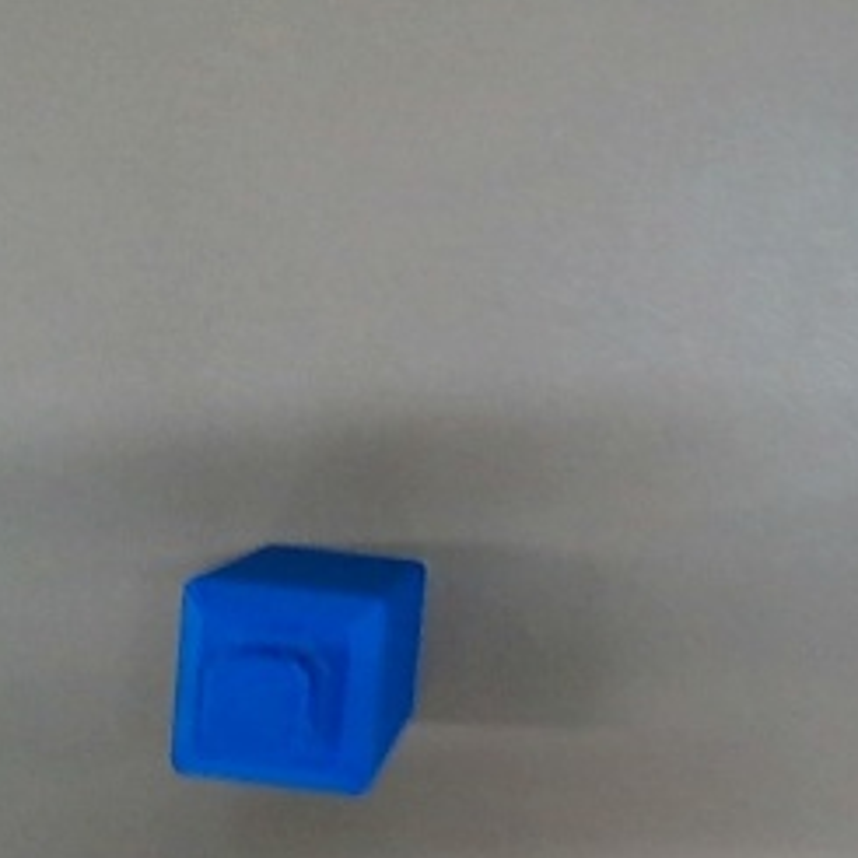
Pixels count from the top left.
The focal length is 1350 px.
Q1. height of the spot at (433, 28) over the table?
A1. 0.000m

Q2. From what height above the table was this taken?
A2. 0.366m

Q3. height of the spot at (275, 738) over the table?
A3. 0.074m

